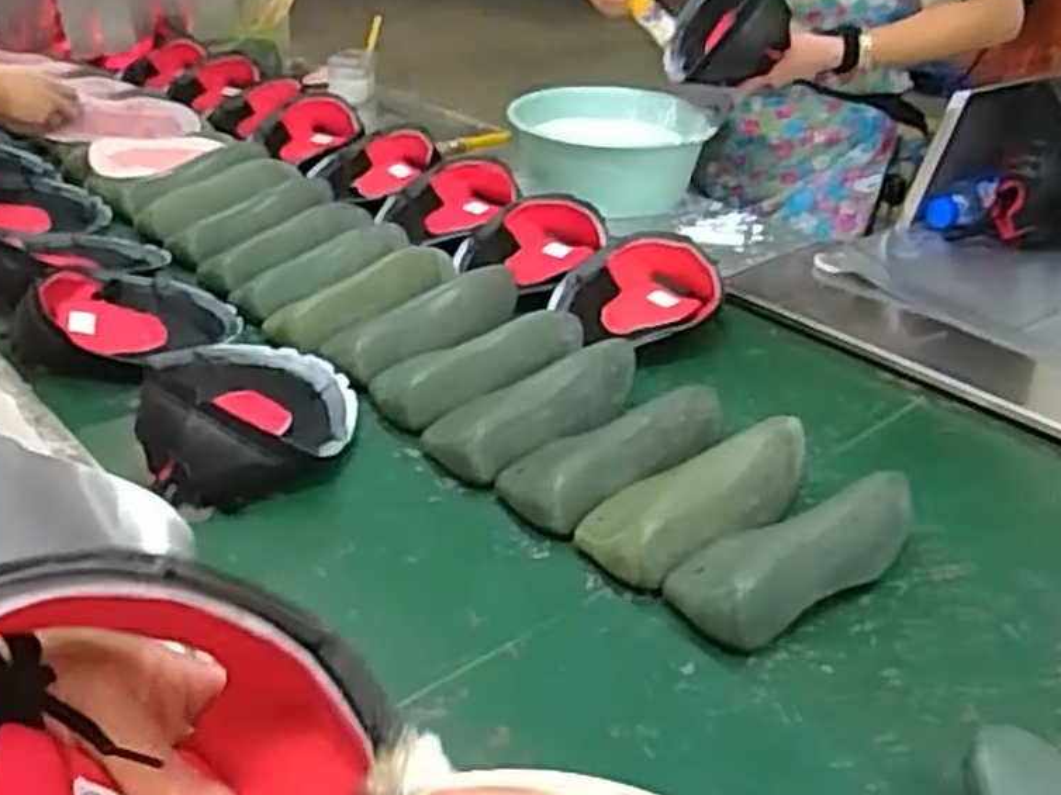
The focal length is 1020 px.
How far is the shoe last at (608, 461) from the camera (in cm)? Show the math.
Opposite edges: (517, 515), (713, 390)
True span ≈ 21.9 cm
Span in the image = √((713 − 517)² + (515 − 390)²) = 232 px
Distance from the camera = focal length × true span / span in the image = 1020 × 21.9 / 232 = 96.3 cm
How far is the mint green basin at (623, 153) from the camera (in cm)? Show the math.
Opposite edges: (509, 129), (716, 129)
True span ≈ 32.5 cm
Span in the image = 716 − 509 = 207 px
Distance from the camera = focal length × true span / span in the image = 1020 × 32.5 / 207 = 160.1 cm
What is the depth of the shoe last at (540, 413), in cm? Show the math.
Opposite edges: (433, 461), (635, 351)
True span ≈ 23.0 cm
Span in the image = √((635 − 433)² + (461 − 351)²) = 230 px
Distance from the camera = focal length × true span / span in the image = 1020 × 23.0 / 230 = 102.0 cm
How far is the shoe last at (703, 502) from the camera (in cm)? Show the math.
Opposite edges: (589, 559), (806, 436)
True span ≈ 21.7 cm
Span in the image = √((806 − 589)² + (559 − 436)²) = 249 px
Distance from the camera = focal length × true span / span in the image = 1020 × 21.7 / 249 = 88.9 cm
